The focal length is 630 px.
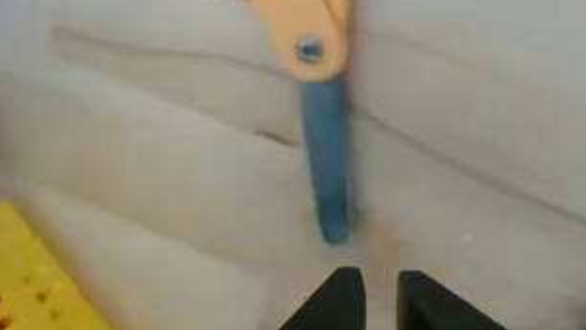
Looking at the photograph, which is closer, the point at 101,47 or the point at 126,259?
the point at 101,47

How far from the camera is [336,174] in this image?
0.169 metres

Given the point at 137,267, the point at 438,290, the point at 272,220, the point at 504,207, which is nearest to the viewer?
the point at 438,290

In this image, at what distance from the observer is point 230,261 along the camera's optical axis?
0.196m

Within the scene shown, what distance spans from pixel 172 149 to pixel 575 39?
0.377 ft

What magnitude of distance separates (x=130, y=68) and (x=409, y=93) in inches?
3.24

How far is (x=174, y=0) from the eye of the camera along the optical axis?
17.6cm

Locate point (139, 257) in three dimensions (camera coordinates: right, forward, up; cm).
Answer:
(-5.0, 20.7, -3.1)

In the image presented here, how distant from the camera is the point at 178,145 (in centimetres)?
18.9

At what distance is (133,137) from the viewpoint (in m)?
0.194

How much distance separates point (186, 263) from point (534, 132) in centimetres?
11.3

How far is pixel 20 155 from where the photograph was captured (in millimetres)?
210

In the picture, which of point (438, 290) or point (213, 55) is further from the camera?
point (213, 55)

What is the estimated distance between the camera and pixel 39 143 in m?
0.206

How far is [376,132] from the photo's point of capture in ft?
0.551

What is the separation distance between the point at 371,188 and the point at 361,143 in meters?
0.013

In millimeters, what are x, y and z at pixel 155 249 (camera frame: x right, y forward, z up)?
(-44, 204, -28)

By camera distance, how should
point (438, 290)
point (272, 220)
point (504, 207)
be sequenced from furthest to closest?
point (272, 220) → point (504, 207) → point (438, 290)

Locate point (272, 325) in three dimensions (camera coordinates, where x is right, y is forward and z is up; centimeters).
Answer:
(-0.6, 19.8, -5.1)

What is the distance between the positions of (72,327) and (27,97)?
7.5 cm

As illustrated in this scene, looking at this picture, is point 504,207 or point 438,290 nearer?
point 438,290

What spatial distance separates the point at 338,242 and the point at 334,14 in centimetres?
6.3

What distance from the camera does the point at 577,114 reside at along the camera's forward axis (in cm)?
15.0
